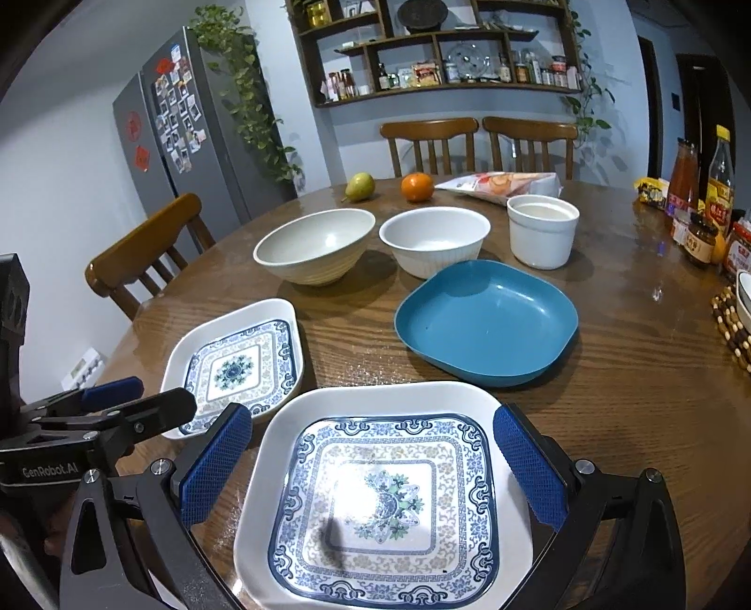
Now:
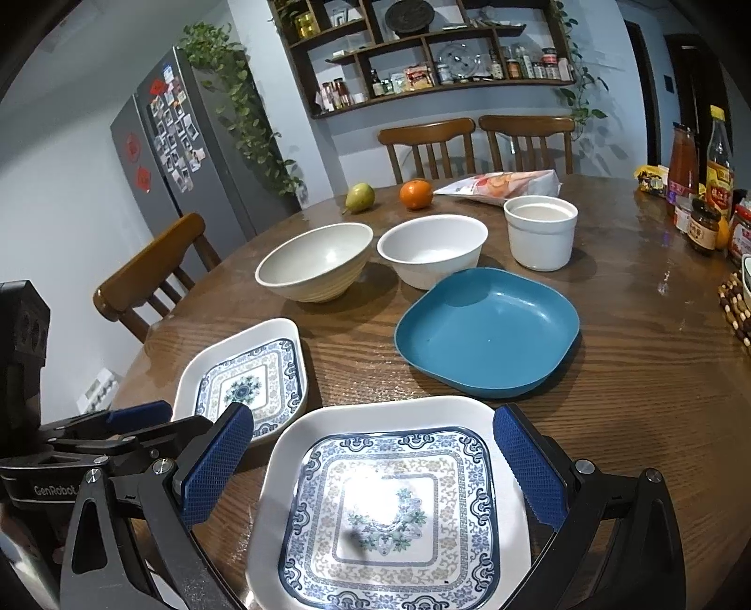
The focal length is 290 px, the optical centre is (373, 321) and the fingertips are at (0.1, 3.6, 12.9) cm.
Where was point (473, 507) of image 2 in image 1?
[472, 495]
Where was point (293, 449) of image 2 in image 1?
[285, 431]
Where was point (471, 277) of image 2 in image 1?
[471, 268]
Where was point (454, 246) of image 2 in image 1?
[456, 238]
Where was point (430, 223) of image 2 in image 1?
[432, 213]
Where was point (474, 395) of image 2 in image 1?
[473, 382]
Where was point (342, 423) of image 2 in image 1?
[338, 406]
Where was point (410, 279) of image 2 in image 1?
[410, 267]
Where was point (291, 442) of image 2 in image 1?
[284, 424]
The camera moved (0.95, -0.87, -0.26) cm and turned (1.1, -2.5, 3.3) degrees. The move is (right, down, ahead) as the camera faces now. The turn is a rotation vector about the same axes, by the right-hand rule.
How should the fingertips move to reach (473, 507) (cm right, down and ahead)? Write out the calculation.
In image 1: (472, 495)
Lens distortion: large, but it has little effect on this depth
Without the rotation = (472, 495) rotated by (-1.1, 2.5, -3.3) degrees = (498, 499)
Shift in x = 498 - 473 = 25 px
Pixels from centre = 498 - 373 = 125 px
Depth = (focal length * move right - pixels from centre * move ahead) / shift = (290 * 0.95 - 125 * (-0.26)) / 25 = (275.5 - (-32.5)) / 25 = 308 / 25 = 12.3 cm
Right of the camera: about 5.3 cm
Down from the camera: about 9.8 cm
From the fingertips = (right, down, depth) - fingertips = (5.3, 9.8, 12.3) - (0.1, 3.6, 12.9) = (5.2, 6.2, -0.6) cm
Between the fingers? no
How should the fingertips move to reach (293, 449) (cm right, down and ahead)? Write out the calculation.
In image 1: (285, 431)
Lens distortion: too large to triangulate
Depth by eye: about 17.9 cm
Right of the camera: about -5.5 cm
Down from the camera: about 8.8 cm
From the fingertips = (right, down, depth) - fingertips = (-5.5, 8.8, 17.9) - (0.1, 3.6, 12.9) = (-5.6, 5.2, 5.0) cm
Between the fingers? no
